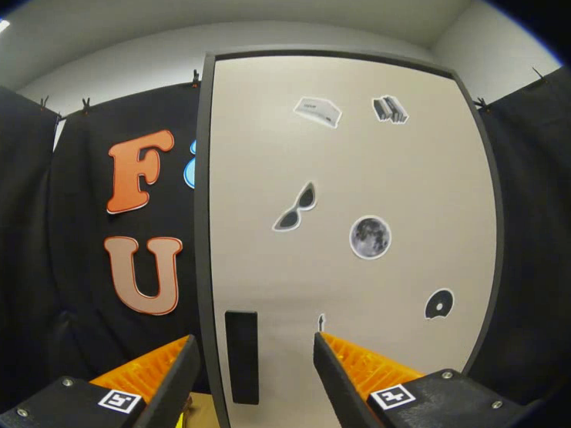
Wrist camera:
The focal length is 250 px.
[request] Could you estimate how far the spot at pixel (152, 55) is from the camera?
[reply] 97 centimeters.
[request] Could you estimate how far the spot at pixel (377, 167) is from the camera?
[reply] 22 centimeters.
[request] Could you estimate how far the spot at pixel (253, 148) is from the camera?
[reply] 23 centimeters.
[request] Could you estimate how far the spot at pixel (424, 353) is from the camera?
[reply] 21 centimeters.
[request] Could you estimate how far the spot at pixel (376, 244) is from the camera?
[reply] 22 centimeters.
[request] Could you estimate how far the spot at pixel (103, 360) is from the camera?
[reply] 65 centimeters.
